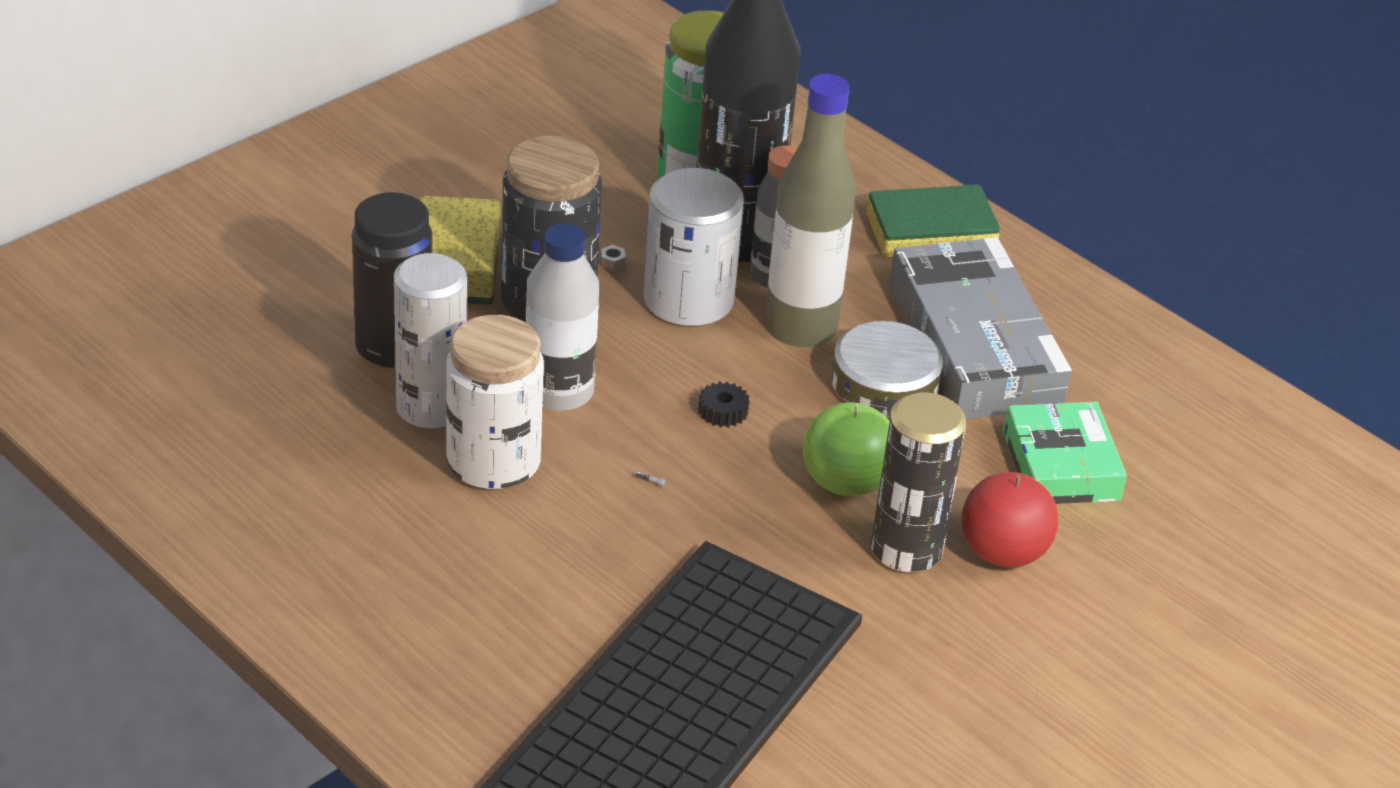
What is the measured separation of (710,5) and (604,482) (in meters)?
2.32

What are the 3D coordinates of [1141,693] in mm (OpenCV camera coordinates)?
(307, 208, 1729)

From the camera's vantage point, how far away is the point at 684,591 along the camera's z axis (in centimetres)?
175.1

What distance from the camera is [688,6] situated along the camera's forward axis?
13.305ft

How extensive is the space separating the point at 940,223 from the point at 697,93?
0.23 metres

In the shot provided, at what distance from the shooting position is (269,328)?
6.455 feet

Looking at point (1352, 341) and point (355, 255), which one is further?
point (1352, 341)

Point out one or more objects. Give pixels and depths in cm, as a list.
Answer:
- gear (723, 404): 191.2 cm
- jar (544, 202): 191.1 cm

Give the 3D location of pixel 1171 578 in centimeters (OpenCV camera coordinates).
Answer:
(34.5, 13.5, 181.8)

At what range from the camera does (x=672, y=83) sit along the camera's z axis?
2070 mm

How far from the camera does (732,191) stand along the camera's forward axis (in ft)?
6.43

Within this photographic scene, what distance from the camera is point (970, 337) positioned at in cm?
195.3

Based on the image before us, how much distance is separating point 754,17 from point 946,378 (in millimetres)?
320

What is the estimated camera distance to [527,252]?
1.94 m

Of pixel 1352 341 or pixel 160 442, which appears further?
pixel 1352 341

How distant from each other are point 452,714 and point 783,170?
0.55 meters

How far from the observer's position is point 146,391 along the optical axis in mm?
1901

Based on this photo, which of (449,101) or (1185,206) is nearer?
(449,101)
